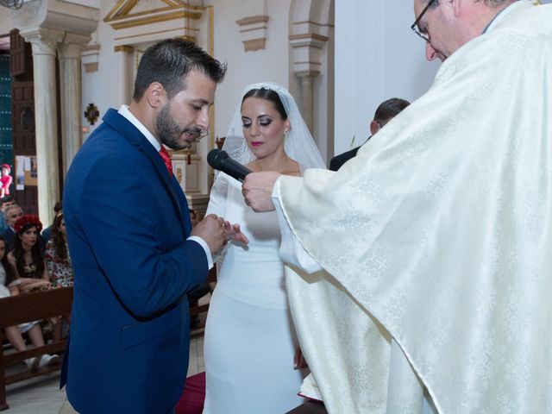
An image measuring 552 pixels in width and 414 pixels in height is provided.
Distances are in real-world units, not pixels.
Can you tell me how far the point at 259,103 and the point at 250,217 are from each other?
0.58 metres

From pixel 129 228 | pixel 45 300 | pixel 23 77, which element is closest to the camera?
pixel 129 228

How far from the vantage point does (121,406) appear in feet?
5.93

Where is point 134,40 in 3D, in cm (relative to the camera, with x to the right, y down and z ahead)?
(-271, -319, 1151)

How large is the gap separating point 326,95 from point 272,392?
7672 mm

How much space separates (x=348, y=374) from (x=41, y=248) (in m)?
4.74

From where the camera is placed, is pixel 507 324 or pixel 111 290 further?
pixel 111 290

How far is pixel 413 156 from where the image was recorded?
1.41 metres

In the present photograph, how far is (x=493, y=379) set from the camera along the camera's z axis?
140cm

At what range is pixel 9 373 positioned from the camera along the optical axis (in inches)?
198

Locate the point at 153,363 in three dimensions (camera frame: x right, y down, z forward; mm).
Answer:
(-377, 483, 1848)

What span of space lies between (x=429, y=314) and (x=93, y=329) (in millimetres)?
991

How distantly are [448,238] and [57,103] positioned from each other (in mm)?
12484

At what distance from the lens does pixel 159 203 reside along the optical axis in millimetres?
1800

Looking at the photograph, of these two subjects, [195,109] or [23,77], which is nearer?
[195,109]

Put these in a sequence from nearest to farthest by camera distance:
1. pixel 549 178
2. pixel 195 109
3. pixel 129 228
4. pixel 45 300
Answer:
pixel 549 178, pixel 129 228, pixel 195 109, pixel 45 300

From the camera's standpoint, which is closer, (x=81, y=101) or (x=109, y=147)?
(x=109, y=147)

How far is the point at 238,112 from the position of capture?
3.13 metres

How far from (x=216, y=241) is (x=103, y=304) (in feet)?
1.43

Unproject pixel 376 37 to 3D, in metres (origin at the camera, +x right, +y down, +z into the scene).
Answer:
(0.62, -1.05, 3.72)

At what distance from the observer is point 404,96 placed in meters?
3.75

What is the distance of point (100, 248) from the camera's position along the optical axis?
167 cm

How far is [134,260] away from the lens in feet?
5.41
